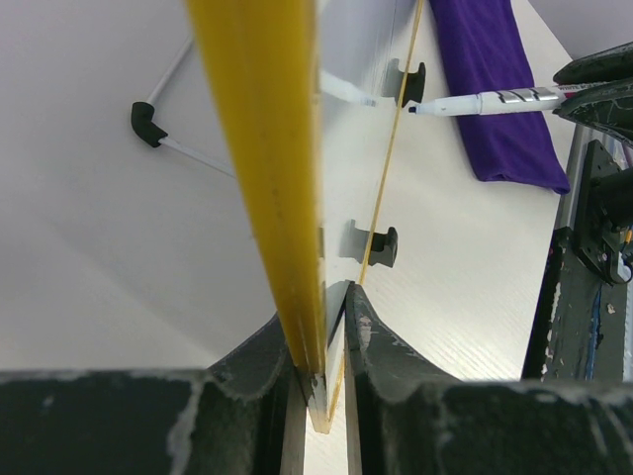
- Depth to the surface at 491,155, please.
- 14.7 in
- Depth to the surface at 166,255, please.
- 8.7 in
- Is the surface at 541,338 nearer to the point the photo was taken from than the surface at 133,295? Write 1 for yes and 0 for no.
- 0
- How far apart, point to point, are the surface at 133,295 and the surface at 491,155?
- 12.2 in
